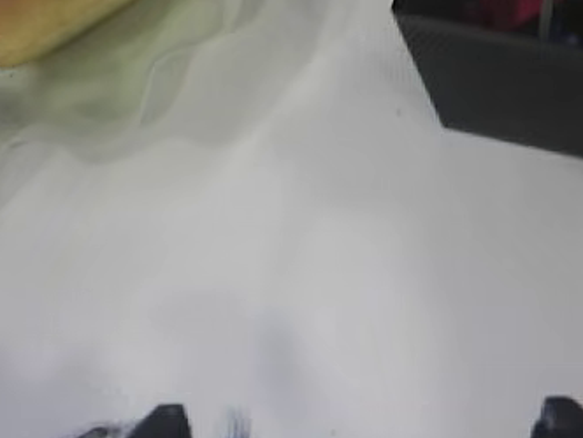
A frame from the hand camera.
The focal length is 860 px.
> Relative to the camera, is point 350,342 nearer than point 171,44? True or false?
true
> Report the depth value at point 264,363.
37.7 centimeters
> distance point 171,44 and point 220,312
13.7 centimeters
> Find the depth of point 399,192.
37.8 centimeters
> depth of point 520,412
33.8 centimeters
